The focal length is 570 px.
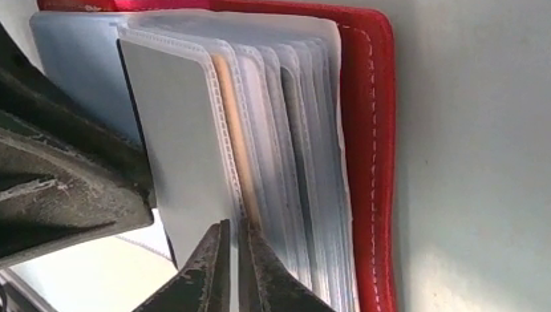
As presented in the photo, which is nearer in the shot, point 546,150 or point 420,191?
point 546,150

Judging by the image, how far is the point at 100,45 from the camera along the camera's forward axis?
0.184m

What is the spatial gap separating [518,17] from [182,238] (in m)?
0.122

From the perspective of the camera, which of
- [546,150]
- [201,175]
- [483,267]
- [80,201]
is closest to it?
[546,150]

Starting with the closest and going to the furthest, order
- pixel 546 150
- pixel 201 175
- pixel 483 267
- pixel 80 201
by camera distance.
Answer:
1. pixel 546 150
2. pixel 483 267
3. pixel 201 175
4. pixel 80 201

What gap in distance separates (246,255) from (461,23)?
0.062m

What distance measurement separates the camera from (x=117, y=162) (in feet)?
0.621

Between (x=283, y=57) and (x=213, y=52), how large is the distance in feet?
0.058

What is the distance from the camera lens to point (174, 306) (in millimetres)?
88

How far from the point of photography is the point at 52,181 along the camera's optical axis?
0.184m

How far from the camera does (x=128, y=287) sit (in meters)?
0.306

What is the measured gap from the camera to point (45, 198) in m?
0.189

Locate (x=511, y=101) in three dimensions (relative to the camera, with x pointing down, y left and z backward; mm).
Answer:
(-10, -42, -105)

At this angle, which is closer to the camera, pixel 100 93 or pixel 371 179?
pixel 371 179

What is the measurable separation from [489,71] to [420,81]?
0.015 m

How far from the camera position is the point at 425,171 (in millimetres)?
126

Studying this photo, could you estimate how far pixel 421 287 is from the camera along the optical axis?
140 millimetres

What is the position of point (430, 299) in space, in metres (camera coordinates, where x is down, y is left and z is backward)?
(0.035, -0.037, -0.140)

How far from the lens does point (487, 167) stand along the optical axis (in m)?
0.114

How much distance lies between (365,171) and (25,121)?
127mm

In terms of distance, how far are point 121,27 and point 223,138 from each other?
0.054 meters

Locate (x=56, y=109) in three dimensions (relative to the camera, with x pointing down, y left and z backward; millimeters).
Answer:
(-16, 77, -196)

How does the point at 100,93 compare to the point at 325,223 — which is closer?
the point at 325,223
